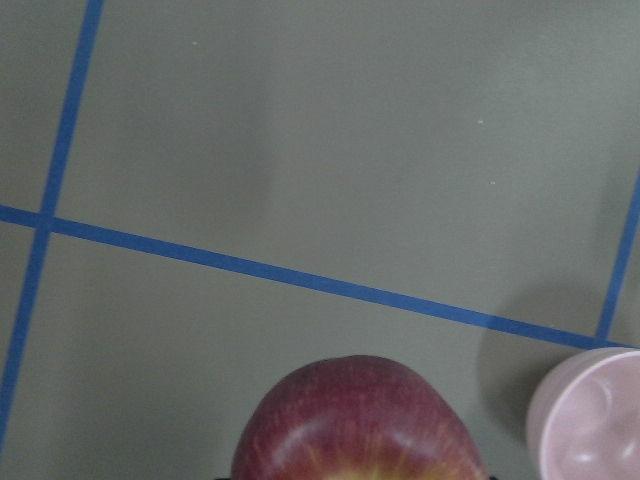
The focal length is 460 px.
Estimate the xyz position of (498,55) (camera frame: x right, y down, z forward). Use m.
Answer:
(0.122, -0.128, 0.318)

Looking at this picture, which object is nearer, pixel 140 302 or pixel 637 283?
pixel 140 302

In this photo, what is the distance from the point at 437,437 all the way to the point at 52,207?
0.281m

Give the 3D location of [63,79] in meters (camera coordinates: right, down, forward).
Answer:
(-0.165, -0.105, 0.298)

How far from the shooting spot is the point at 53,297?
309 millimetres

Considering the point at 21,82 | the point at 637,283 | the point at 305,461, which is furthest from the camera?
the point at 637,283

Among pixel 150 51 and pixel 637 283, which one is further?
pixel 637 283

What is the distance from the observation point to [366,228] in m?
0.321

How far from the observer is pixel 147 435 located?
1.052 feet

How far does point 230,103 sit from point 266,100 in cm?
2.4

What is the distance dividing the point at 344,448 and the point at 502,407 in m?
0.252

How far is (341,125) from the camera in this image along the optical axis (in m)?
0.314

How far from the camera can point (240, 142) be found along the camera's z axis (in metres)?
0.310

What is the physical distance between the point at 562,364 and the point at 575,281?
0.063 m

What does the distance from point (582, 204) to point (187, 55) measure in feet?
0.957

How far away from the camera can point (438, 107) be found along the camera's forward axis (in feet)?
1.044

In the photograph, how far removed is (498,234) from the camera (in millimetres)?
329

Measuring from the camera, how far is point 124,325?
0.314 meters

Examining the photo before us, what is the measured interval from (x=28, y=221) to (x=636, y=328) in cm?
43.6

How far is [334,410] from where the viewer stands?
135mm

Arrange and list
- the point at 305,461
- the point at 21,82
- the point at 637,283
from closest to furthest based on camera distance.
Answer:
1. the point at 305,461
2. the point at 21,82
3. the point at 637,283

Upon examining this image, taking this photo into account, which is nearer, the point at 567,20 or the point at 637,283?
the point at 567,20

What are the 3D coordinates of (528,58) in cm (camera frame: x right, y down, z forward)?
(14.4, -12.7, 32.0)
